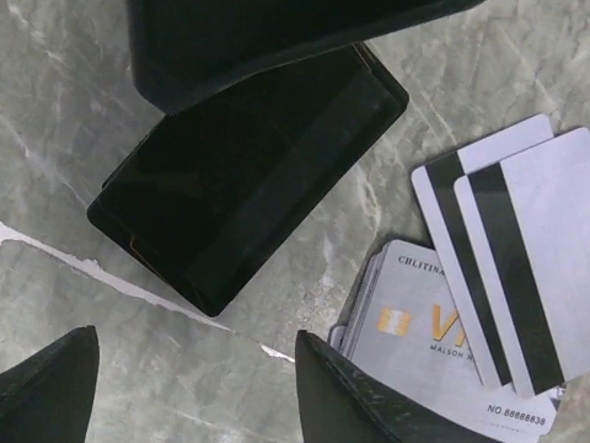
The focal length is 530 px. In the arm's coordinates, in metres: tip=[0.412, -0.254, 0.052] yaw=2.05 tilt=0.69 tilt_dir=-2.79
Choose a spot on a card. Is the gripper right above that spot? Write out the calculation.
Card: pixel (531, 199)
Where the gripper would land: (189, 309)
Offset right in the picture ≈ 0.119 m
Offset up in the picture ≈ 0.038 m
Picture right, in the arm's axes = (cos(yaw), sin(yaw)) = (cos(2.05), sin(2.05)) = (-0.461, 0.887)
Picture up, in the arm's axes = (-sin(yaw), cos(yaw)) = (-0.887, -0.461)
Move = offset right × picture right + offset up × picture up = 0.119 × (-0.461, 0.887) + 0.038 × (-0.887, -0.461) = (-0.089, 0.088) m
New position = tip + move = (0.412, -0.254) + (-0.089, 0.088) = (0.323, -0.166) m
Length of the move = √((-0.089)² + 0.088²) = 0.125 m
Lined up (within 0.02 m)? 0.125 ≥ 0.02, so no
